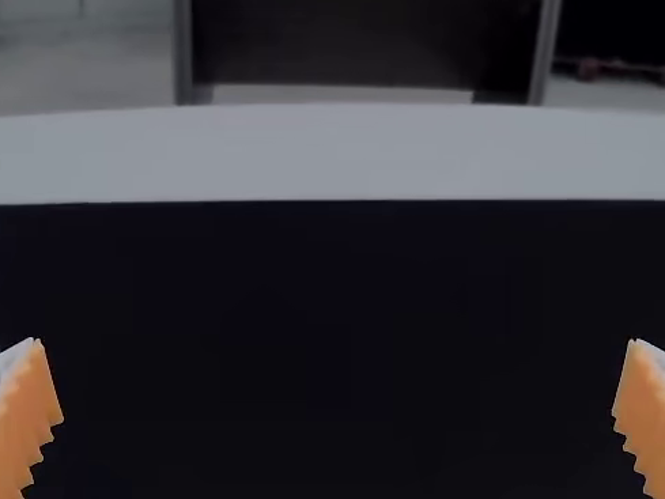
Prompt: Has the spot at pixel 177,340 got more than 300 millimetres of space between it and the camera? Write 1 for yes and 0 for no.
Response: 1

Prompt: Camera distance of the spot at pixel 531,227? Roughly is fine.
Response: Approx. 749 millimetres

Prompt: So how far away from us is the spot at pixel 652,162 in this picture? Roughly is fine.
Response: Approx. 911 millimetres

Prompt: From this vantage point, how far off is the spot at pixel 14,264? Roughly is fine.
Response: Approx. 646 millimetres

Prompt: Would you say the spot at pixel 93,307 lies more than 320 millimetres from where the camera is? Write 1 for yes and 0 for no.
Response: 1

